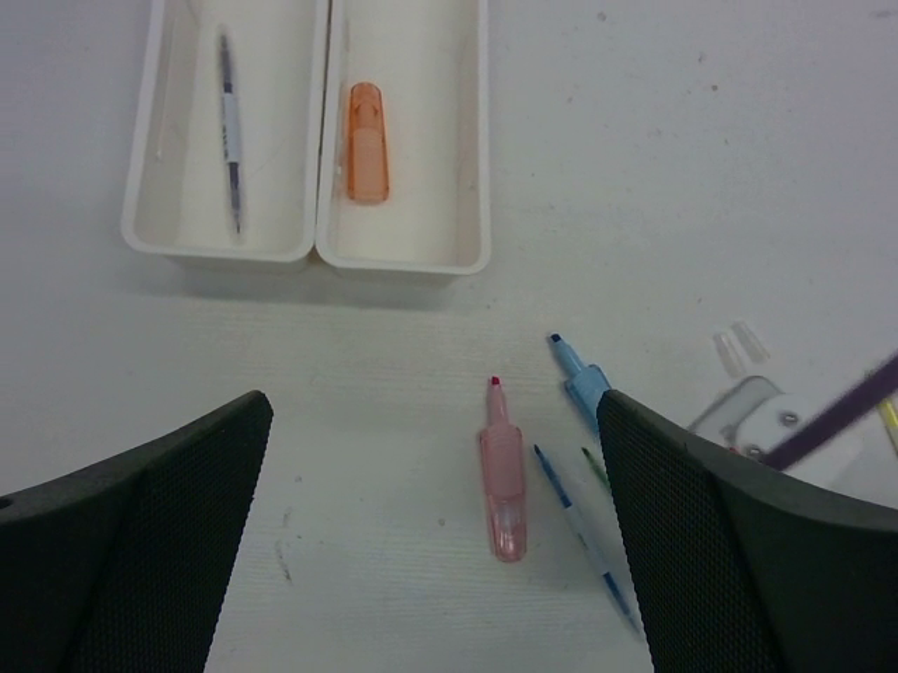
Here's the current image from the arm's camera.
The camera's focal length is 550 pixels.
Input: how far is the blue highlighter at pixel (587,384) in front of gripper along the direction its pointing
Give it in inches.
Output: 5.5 in
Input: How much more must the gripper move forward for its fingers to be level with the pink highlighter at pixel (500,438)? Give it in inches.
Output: 4.1 in
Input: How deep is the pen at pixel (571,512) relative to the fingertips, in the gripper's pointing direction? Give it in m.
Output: 0.072 m
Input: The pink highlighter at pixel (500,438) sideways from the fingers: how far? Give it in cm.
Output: right 3.6 cm
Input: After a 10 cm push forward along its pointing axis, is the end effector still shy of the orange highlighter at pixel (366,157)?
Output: yes
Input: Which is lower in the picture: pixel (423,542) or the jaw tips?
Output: pixel (423,542)
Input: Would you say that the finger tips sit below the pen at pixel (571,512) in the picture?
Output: no
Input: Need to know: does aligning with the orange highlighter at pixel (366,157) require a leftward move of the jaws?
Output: yes
